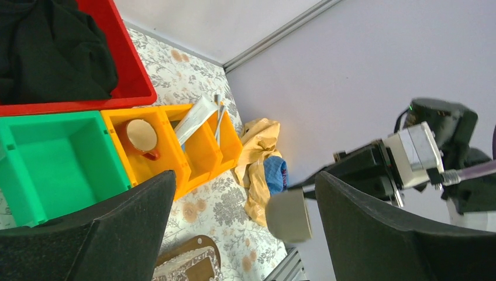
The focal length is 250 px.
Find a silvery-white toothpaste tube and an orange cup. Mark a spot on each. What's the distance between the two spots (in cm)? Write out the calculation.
Silvery-white toothpaste tube: at (203, 108), depth ~ 56.8 cm
Orange cup: at (137, 134), depth ~ 43.8 cm
Difference in the image plane ~ 11.2 cm
Depth difference = 56.8 - 43.8 = 13.0 cm
Total distance = sqrt(difference in the image plane**2 + depth difference**2) = sqrt(11.2**2 + 13.0**2) = 17.2 cm
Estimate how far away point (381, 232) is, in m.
0.077
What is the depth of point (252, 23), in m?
0.816
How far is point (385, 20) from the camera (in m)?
0.762
